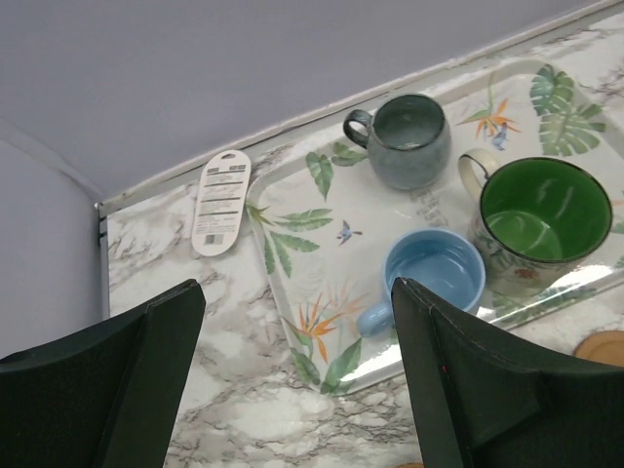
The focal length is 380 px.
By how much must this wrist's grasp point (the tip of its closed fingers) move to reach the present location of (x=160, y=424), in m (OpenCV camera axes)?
(-0.037, 0.034, -0.042)

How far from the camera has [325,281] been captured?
1.517 ft

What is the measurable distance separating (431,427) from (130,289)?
51.6 cm

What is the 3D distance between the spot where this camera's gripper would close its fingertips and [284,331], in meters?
0.320

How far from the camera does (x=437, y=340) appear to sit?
0.323 ft

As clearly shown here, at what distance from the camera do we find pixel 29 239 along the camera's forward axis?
474mm

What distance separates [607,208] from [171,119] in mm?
515

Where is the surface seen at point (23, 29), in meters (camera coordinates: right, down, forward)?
(-0.299, -0.214, 0.388)

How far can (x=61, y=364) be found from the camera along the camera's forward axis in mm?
69

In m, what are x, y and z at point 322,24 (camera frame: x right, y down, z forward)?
(0.008, -0.264, 0.469)

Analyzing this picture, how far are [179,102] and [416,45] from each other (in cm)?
33.6

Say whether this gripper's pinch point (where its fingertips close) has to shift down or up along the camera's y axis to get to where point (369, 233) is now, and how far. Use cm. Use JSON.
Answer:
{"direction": "up", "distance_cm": 2.5}

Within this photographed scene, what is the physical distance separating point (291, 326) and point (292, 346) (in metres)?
0.025

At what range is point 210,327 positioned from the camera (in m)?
0.479

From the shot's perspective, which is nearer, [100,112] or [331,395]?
[331,395]

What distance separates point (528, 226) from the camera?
1.363ft

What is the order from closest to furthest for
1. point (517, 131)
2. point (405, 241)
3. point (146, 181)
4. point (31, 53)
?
1. point (405, 241)
2. point (31, 53)
3. point (517, 131)
4. point (146, 181)

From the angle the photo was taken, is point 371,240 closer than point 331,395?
No

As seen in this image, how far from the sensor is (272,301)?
47.4cm

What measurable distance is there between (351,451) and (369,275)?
0.188m

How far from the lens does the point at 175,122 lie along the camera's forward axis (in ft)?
1.769

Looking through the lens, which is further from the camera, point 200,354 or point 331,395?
point 200,354

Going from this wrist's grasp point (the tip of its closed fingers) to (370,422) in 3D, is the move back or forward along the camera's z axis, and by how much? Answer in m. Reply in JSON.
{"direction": "forward", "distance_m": 0.246}

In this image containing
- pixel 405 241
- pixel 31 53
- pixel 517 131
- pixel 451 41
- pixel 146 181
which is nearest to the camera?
pixel 405 241

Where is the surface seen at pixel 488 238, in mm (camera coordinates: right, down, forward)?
(150, -1, 330)

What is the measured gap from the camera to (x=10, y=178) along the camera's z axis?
1.552 feet

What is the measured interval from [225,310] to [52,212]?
286 mm
